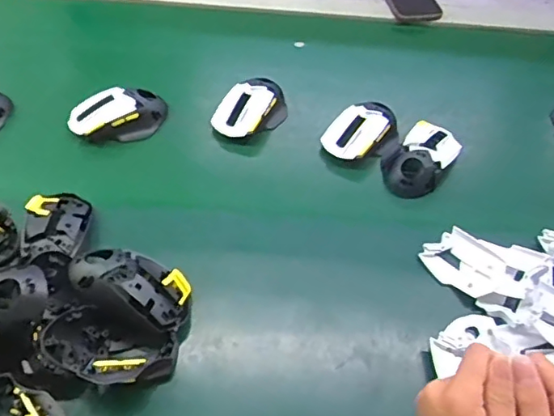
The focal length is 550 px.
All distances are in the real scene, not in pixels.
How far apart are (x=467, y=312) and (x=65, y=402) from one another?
0.39 meters

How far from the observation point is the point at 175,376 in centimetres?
50.7

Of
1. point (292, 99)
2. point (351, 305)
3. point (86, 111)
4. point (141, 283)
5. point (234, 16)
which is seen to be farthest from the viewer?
point (234, 16)

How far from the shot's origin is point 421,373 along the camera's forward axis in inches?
20.63

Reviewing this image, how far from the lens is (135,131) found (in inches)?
26.30

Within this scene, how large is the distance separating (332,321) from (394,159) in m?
0.21

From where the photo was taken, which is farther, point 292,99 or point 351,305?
point 292,99

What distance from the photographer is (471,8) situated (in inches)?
35.26

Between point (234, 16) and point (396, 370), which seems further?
point (234, 16)

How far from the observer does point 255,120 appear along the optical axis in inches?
26.31

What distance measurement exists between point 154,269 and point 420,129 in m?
0.37

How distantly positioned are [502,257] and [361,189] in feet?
0.57

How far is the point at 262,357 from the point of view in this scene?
1.746ft

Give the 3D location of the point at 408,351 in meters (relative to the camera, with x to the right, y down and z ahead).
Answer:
(0.129, 0.140, 0.538)

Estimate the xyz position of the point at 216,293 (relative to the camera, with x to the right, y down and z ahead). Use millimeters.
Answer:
(-62, 87, 560)

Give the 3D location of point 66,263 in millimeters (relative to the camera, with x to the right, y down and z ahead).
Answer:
(-198, 52, 518)

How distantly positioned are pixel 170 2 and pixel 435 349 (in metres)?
0.63

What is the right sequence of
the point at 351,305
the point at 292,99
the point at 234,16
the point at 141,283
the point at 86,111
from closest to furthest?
the point at 141,283, the point at 351,305, the point at 86,111, the point at 292,99, the point at 234,16

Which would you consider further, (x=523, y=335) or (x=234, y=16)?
(x=234, y=16)

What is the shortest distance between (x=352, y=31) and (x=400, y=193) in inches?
12.05

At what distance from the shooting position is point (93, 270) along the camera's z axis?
19.84 inches

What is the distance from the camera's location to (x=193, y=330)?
53.7 cm

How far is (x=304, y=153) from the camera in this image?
682 millimetres
